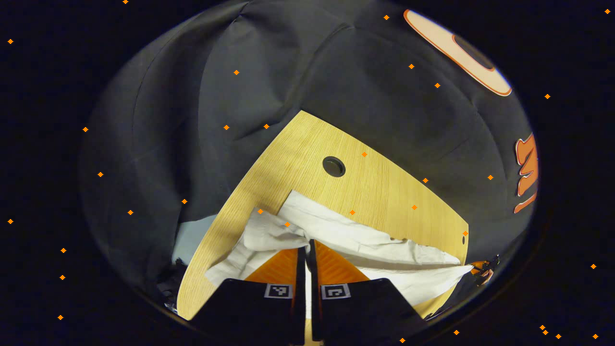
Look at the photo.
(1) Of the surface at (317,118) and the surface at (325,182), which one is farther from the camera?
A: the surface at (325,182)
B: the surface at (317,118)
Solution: B
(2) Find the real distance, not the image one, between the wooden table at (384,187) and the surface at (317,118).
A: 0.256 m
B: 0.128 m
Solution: A
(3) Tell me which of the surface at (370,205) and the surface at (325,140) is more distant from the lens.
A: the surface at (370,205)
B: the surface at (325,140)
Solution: B
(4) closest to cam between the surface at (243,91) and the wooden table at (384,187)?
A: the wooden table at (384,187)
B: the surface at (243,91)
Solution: B
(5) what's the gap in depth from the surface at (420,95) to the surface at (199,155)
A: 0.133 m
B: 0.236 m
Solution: A
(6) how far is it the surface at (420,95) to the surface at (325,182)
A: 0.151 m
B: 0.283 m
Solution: B
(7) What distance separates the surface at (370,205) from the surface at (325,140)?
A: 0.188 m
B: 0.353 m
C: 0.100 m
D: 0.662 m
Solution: A
